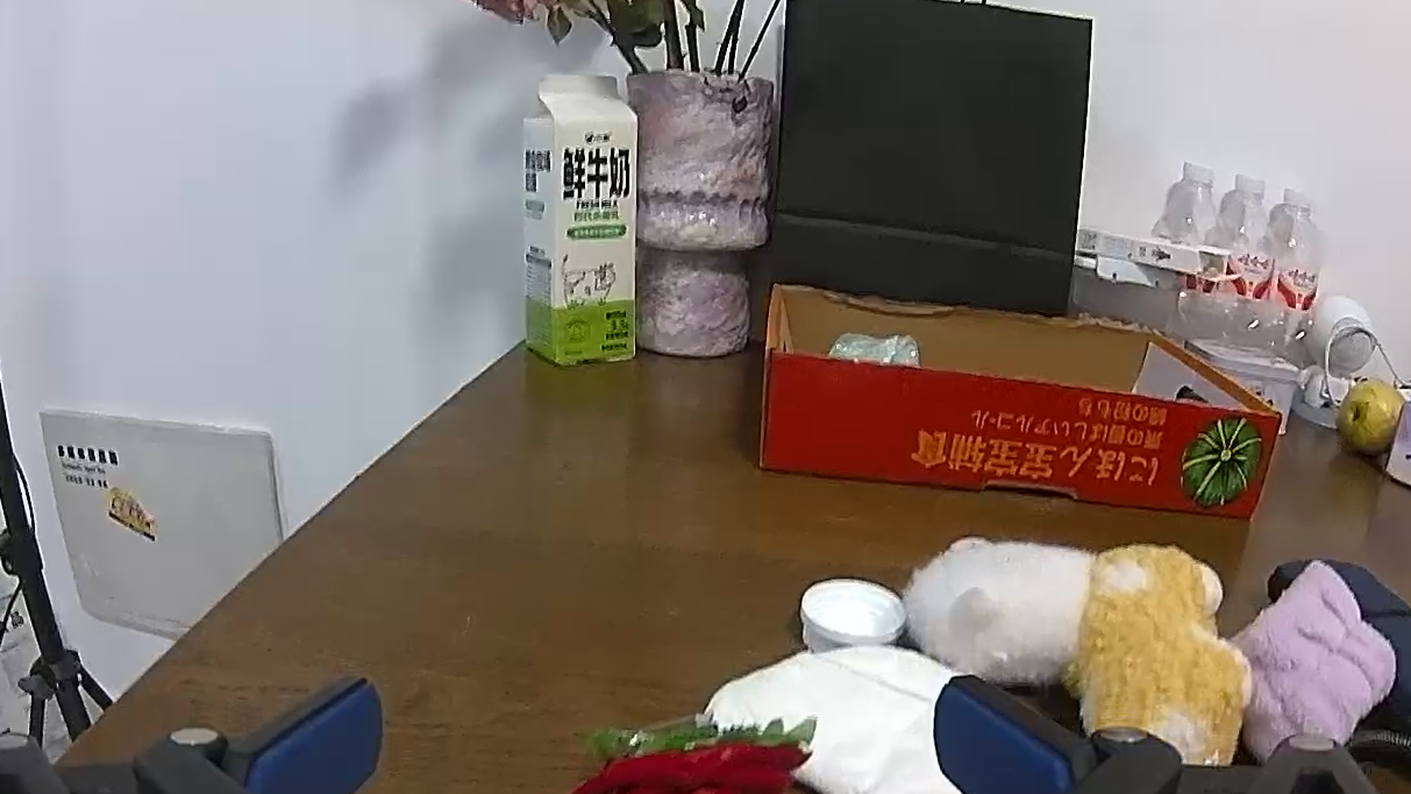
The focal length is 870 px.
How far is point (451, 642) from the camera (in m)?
0.33
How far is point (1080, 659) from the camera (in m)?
0.27
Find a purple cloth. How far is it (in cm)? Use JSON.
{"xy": [1318, 658], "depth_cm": 22.5}
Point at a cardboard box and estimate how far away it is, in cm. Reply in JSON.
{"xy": [1092, 411], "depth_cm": 45.3}
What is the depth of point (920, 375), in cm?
46.2
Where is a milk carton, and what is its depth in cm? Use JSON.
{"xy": [582, 137], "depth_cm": 64.0}
